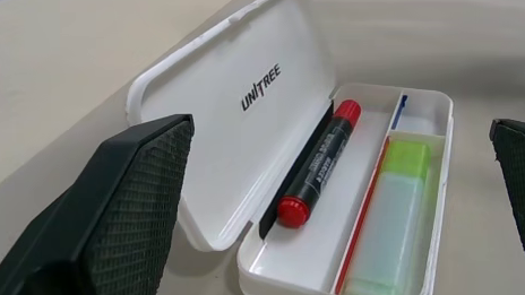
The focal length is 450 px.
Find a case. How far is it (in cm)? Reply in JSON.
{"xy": [254, 80], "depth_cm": 26.0}
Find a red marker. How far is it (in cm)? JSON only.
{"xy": [297, 205], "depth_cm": 24.3}
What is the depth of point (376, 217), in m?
0.23
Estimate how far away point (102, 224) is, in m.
0.06
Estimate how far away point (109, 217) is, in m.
0.06
